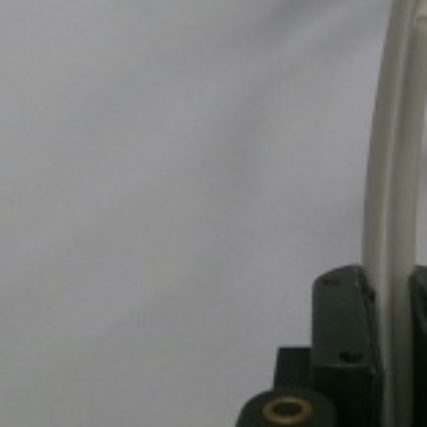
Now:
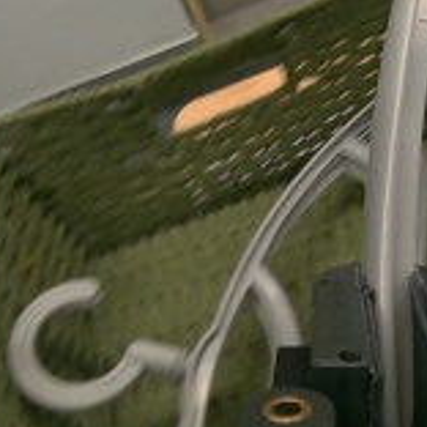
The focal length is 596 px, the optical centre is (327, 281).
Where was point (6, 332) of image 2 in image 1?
out of view
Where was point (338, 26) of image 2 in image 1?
out of view
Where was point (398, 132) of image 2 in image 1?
moved
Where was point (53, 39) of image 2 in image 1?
out of view
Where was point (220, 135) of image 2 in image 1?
out of view
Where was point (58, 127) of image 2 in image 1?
out of view
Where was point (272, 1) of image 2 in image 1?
out of view
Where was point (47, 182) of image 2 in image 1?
out of view
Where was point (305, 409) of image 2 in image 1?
on the gripper
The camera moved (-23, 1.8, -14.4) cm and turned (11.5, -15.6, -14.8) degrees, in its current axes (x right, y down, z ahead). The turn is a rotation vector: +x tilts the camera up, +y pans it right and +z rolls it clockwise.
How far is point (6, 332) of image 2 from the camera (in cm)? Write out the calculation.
Match in image 1: out of view, so can't triangulate
Estimated depth: about 27.3 cm
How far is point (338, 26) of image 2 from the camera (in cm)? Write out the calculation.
Match in image 1: out of view, so can't triangulate
Estimated depth: about 32.7 cm
